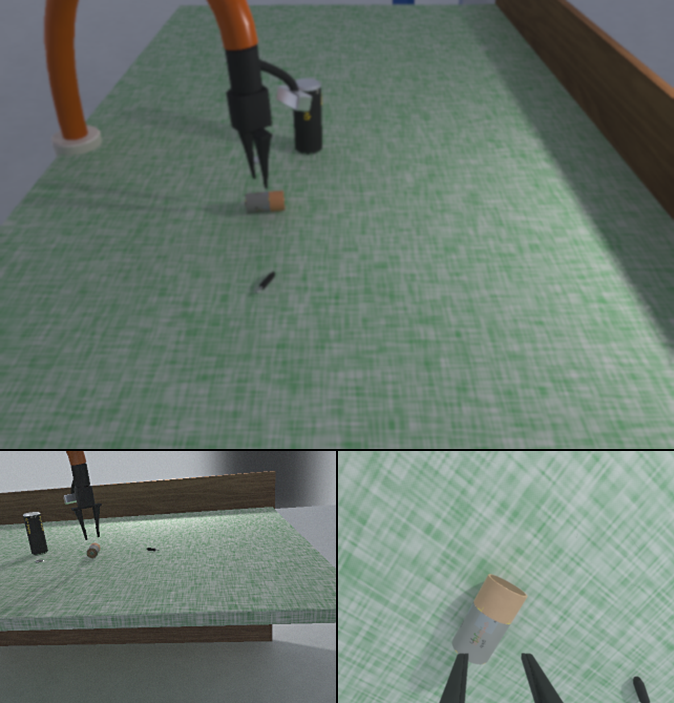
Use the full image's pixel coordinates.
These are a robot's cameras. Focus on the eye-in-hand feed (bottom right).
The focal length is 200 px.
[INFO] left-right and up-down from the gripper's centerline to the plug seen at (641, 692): Right by 5.8 in, then down by 3.2 in.
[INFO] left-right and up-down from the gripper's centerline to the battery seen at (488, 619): Left by 0.1 in, then up by 0.5 in.
